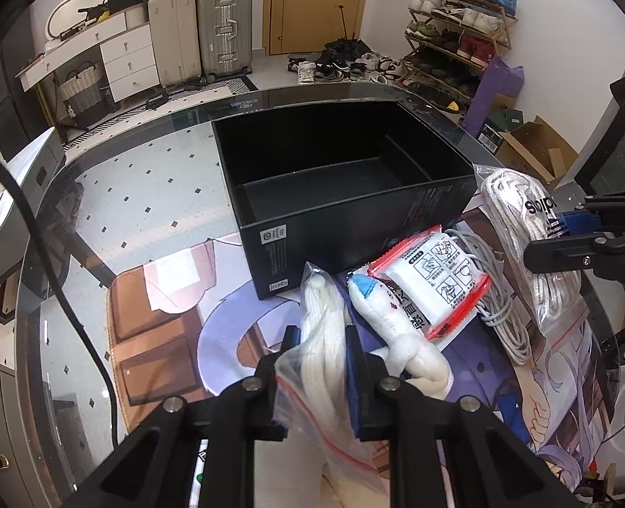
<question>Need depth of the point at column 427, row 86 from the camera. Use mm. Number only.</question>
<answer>883</answer>
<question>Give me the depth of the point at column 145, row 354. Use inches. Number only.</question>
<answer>5.6</answer>
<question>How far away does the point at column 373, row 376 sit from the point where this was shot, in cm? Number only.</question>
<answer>8.4</answer>
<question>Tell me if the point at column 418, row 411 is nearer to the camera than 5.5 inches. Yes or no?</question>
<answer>yes</answer>
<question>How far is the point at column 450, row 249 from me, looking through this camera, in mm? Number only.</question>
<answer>151</answer>
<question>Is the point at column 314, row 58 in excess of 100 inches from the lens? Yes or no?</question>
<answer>no</answer>
